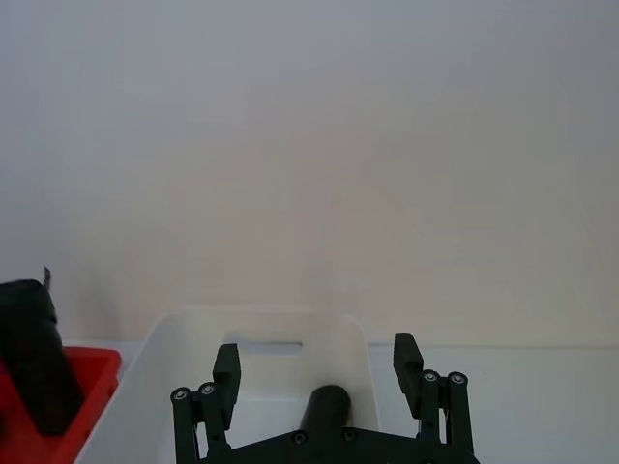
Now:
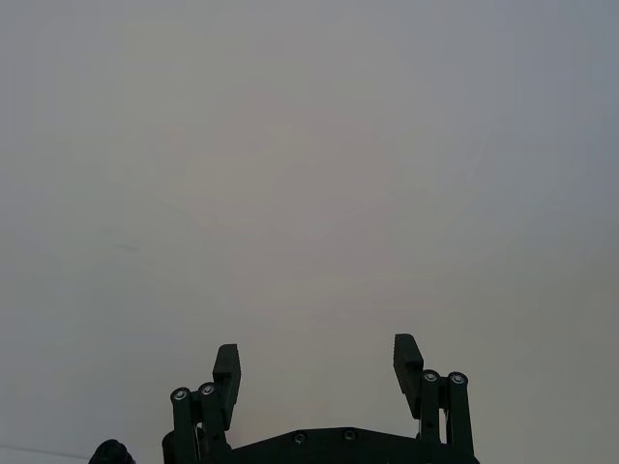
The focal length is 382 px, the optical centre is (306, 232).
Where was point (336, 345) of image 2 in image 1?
[221, 176]
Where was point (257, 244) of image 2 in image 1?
[96, 30]
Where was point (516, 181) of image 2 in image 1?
out of view
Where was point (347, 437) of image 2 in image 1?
on the gripper
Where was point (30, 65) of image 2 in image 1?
out of view
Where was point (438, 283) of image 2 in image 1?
[346, 87]
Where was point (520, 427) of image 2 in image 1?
[426, 257]
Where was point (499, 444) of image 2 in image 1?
[403, 275]
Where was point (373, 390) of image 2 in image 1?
[269, 228]
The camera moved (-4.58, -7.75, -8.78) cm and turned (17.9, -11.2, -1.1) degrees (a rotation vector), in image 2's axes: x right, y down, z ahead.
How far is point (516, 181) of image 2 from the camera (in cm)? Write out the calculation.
Same point in image 1: out of view, so can't triangulate
Depth by eye ~ 38.9 cm
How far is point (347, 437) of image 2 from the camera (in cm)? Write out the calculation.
Same point in image 1: it moves with the camera, so can't triangulate
Depth by eye ~ 11.3 cm
